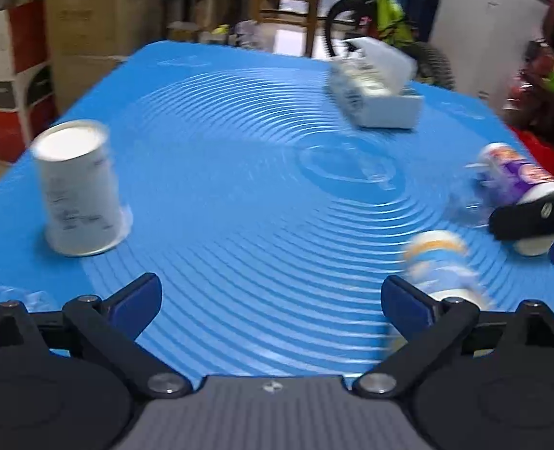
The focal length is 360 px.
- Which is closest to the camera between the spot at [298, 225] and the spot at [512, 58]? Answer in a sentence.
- Depth-wise, of the spot at [298, 225] and the spot at [512, 58], the nearer is the spot at [298, 225].
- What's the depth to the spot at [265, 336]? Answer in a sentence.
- The camera is separated from the spot at [265, 336] by 215 mm.
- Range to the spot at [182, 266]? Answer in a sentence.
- The estimated depth of the spot at [182, 266] from the camera is 243 mm.
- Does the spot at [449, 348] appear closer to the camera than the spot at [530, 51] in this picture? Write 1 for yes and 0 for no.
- 1
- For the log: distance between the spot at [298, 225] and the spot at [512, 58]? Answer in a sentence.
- distance from the spot at [298, 225] to the spot at [512, 58] is roughly 1399 mm
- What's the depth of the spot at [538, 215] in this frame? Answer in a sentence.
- Looking through the camera, the spot at [538, 215] is about 132 mm away.
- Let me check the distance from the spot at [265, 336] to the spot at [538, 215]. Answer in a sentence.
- Measured point to point, the spot at [265, 336] and the spot at [538, 215] are 166 mm apart.
